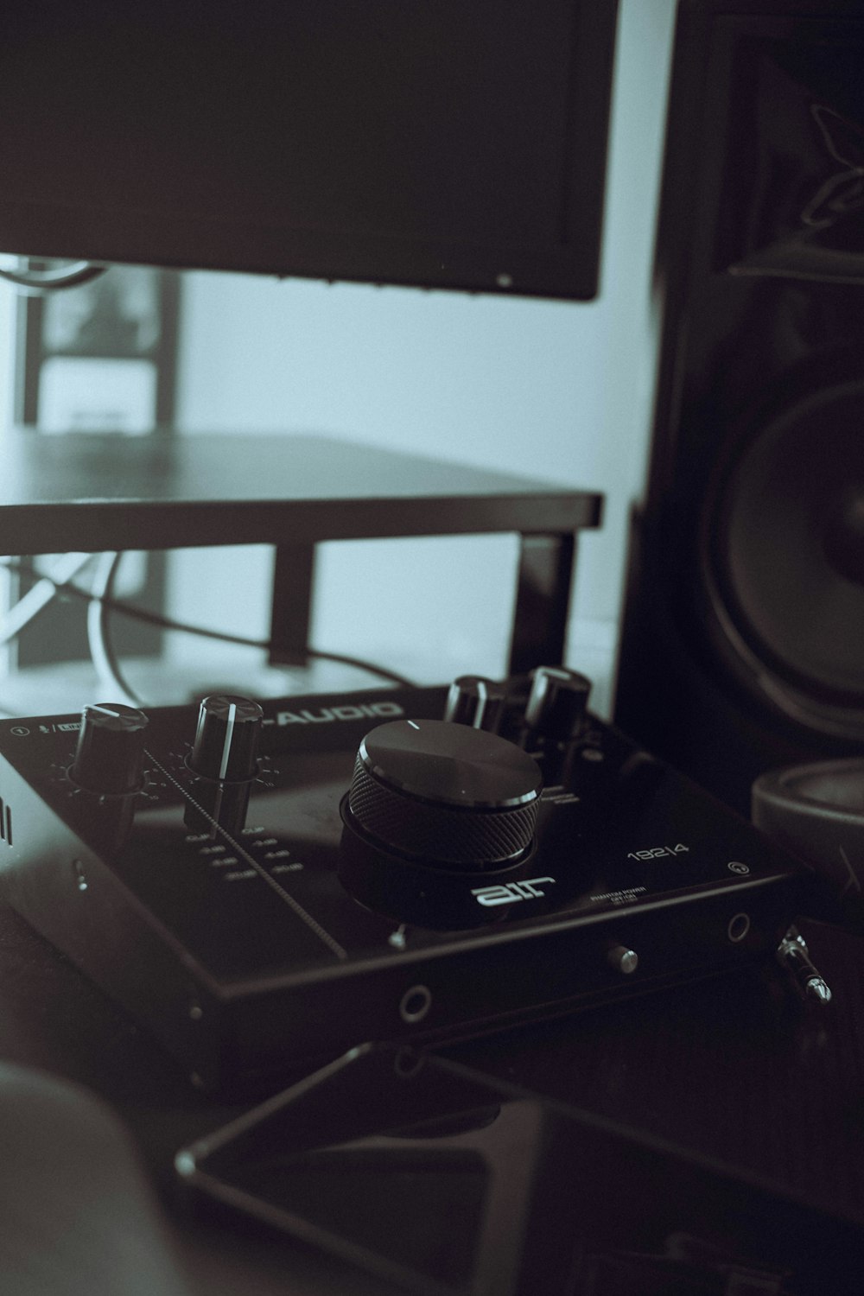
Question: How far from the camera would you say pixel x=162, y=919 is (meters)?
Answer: 0.424

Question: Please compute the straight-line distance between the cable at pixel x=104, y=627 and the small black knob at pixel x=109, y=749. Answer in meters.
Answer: 0.284

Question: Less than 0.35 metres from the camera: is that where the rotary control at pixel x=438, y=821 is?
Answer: no

